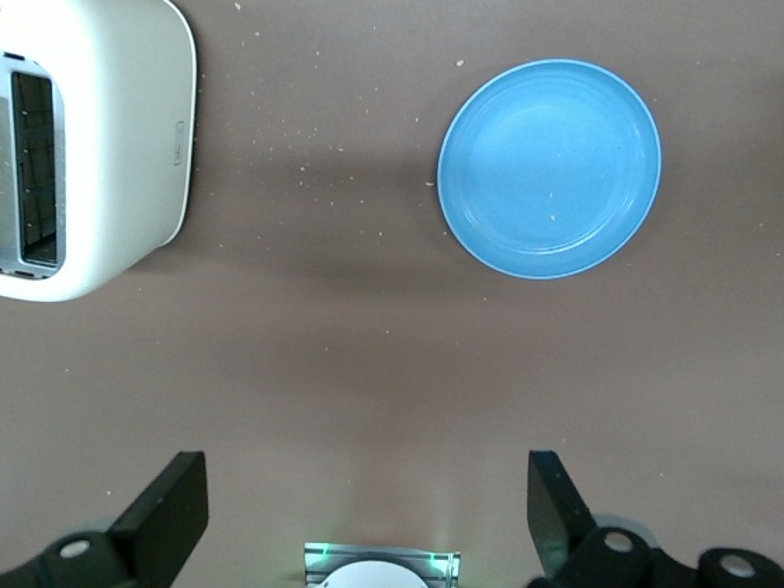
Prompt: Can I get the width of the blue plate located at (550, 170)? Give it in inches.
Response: ~7.8 in

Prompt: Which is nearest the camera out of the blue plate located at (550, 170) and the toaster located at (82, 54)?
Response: the toaster

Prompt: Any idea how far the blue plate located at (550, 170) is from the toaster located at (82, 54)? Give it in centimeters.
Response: ~37.6 cm

